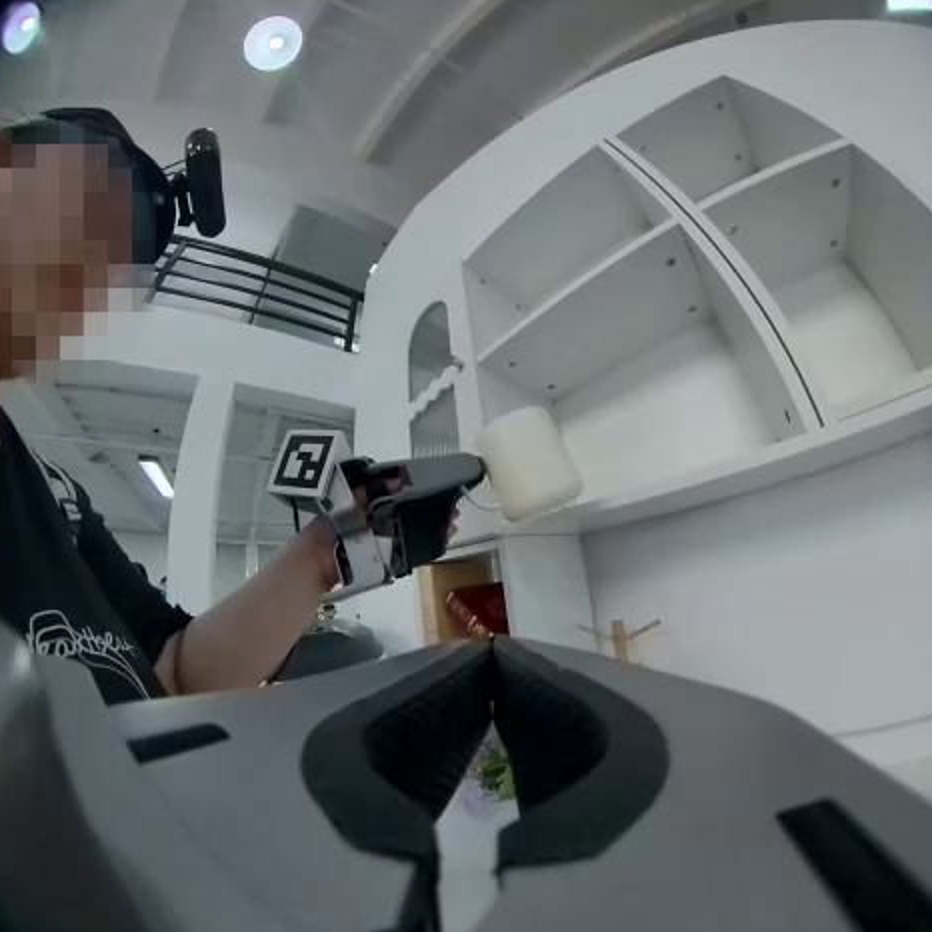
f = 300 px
The physical width of the cup comes out to 3.3 in.
